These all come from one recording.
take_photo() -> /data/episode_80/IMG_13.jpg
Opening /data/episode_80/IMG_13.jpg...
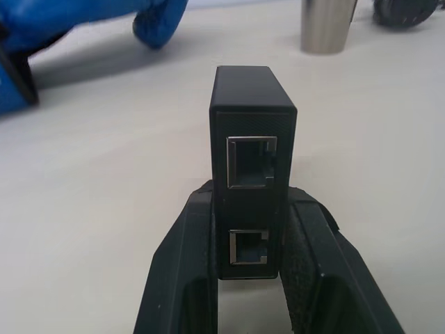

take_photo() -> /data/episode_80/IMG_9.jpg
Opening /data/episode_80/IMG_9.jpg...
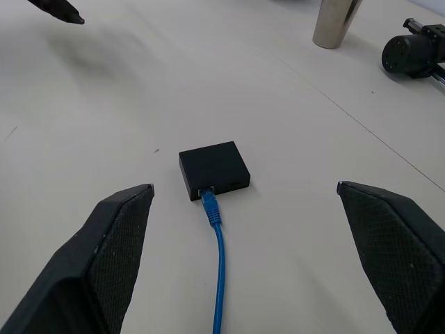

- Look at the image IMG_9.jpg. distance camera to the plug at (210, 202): 22.3 cm.
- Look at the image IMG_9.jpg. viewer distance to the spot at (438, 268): 5.7 cm.
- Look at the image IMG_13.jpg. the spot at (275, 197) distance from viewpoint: 7.3 cm.
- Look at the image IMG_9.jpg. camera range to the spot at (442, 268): 5.6 cm.
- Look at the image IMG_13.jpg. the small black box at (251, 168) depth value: 7.1 cm.
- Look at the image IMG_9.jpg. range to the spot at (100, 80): 33.7 cm.
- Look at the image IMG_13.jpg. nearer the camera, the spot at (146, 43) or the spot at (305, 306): The spot at (305, 306).
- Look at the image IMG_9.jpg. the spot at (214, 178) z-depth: 23.3 cm.
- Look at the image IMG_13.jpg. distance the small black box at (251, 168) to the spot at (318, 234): 2.3 cm.
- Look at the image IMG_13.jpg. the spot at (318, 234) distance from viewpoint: 6.4 cm.
